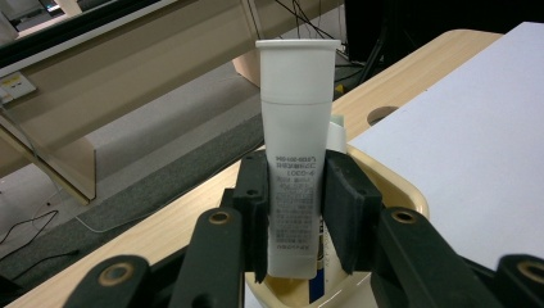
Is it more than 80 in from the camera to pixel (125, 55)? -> No
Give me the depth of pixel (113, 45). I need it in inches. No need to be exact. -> 50 in
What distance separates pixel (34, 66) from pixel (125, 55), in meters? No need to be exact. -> 0.35 m
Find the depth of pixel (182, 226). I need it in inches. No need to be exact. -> 13 in
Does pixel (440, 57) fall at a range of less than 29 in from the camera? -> Yes
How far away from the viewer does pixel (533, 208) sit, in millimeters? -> 212 mm
